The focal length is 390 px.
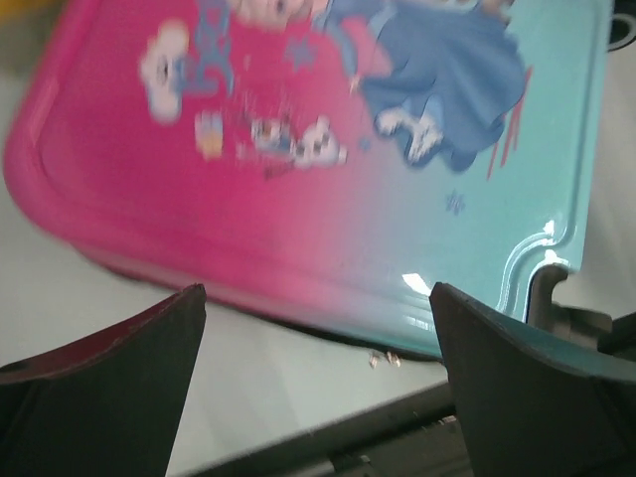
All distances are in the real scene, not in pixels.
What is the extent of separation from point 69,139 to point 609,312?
659 millimetres

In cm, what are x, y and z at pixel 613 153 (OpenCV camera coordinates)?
(42.9, -13.3, 57.5)

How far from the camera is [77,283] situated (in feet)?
1.401

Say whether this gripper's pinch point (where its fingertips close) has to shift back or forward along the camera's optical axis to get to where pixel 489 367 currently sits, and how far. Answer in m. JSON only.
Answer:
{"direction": "back", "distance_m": 0.052}

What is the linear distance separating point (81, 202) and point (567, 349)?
0.263 meters

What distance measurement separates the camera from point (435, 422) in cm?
47.2

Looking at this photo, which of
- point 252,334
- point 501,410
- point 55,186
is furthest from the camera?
point 252,334

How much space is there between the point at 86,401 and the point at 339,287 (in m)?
0.185

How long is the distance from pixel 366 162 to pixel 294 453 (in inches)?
14.03

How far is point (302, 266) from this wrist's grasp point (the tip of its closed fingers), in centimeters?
9.9

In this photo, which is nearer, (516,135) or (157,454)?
(157,454)

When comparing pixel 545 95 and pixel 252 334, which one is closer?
pixel 545 95

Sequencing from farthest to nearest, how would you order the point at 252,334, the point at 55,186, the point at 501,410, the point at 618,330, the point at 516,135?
the point at 618,330 → the point at 252,334 → the point at 516,135 → the point at 55,186 → the point at 501,410

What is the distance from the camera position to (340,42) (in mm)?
274

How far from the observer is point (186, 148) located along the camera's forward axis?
249mm

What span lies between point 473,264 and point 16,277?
470mm

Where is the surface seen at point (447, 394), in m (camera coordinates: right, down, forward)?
(0.153, 0.191, 0.486)

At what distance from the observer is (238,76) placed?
0.260 meters

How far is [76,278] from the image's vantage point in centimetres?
42.8

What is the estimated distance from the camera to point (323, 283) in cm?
24.8

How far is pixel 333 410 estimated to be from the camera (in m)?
0.460

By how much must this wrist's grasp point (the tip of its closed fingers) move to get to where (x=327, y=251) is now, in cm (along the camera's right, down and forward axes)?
(0.3, -1.1, 10.2)

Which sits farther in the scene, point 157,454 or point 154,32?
point 154,32

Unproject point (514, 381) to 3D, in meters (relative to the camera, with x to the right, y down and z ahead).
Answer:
(0.042, 0.031, 0.085)

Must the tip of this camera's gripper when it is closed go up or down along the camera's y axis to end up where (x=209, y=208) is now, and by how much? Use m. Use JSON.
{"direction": "up", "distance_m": 0.039}

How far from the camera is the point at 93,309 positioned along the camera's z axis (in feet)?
1.397

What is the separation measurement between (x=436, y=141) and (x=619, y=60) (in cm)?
53.7
